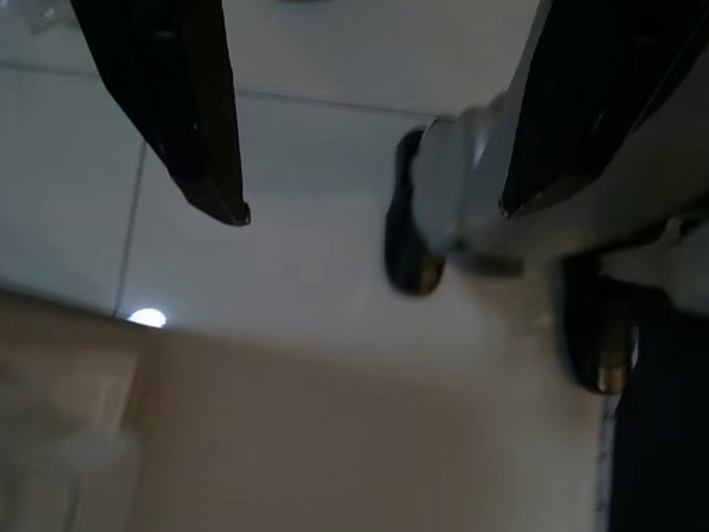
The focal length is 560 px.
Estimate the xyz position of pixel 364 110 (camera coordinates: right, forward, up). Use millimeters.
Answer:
(10, 638, 175)

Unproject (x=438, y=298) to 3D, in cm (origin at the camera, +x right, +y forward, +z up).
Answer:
(9.1, 62.0, -3.5)

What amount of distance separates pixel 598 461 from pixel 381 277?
314mm

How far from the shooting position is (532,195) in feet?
0.351

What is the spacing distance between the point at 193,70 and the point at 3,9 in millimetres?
658

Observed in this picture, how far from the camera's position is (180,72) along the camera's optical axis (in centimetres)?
7.1

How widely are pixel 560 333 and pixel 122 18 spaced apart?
62.7 centimetres

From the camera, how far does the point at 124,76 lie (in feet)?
0.235

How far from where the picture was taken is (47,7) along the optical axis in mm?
580

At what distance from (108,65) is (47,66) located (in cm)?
61.7

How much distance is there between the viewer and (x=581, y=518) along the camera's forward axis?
601 millimetres

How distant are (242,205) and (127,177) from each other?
0.537 m

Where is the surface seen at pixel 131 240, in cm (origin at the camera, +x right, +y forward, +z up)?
(-23.9, 58.5, 2.8)

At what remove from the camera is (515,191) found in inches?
4.50

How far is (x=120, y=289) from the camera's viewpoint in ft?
1.885

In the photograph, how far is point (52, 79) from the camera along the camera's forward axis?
581mm

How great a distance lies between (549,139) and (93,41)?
0.228ft

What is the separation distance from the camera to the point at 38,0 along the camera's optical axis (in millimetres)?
579
